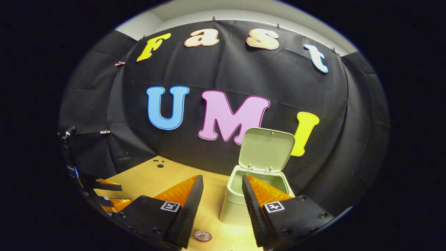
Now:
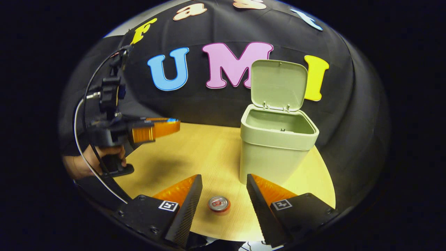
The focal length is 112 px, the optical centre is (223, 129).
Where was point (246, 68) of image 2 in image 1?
[239, 125]
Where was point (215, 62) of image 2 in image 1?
[210, 113]
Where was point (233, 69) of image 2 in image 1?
[227, 124]
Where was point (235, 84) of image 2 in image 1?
[225, 139]
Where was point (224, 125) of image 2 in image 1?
[208, 170]
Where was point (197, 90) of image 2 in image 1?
[188, 135]
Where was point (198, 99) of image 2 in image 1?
[187, 144]
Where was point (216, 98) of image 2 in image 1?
[206, 147]
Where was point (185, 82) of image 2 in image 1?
[178, 126]
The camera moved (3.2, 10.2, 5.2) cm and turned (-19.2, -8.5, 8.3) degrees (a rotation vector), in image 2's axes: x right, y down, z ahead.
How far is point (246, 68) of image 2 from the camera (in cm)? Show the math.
Same point in image 1: (239, 125)
Lens distortion: too large to triangulate
Estimated depth ≈ 45.6 cm
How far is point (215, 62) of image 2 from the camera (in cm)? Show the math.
Same point in image 1: (210, 113)
Lens distortion: too large to triangulate
Estimated depth ≈ 46.9 cm
